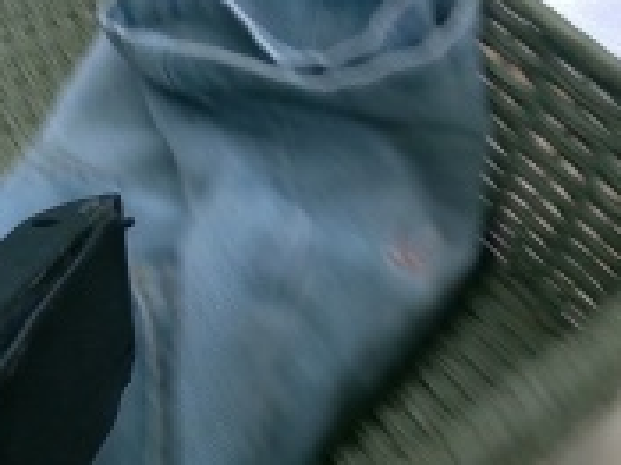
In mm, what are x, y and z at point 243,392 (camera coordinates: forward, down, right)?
(218, 44, -18)

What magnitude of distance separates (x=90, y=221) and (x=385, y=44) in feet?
0.52

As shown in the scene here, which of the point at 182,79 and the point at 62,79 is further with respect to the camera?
the point at 62,79

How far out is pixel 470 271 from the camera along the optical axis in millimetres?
288

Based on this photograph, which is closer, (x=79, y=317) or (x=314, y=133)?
(x=79, y=317)

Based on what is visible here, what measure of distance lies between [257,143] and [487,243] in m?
0.10

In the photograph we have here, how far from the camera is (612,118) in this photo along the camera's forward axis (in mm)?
214

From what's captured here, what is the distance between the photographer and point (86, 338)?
8.8 centimetres

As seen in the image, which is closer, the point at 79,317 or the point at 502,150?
the point at 79,317

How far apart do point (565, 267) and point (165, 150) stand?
0.457 ft

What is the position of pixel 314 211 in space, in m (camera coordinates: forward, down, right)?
(0.237, -0.007, 0.001)

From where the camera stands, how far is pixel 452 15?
0.23 metres

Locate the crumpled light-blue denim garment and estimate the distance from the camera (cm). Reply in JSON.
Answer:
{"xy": [306, 182], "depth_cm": 23.9}

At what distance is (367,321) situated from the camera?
23.6cm

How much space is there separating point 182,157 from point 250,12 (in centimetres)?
5.5

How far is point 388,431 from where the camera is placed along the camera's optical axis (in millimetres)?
255

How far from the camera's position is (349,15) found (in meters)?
0.25

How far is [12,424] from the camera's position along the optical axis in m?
0.07
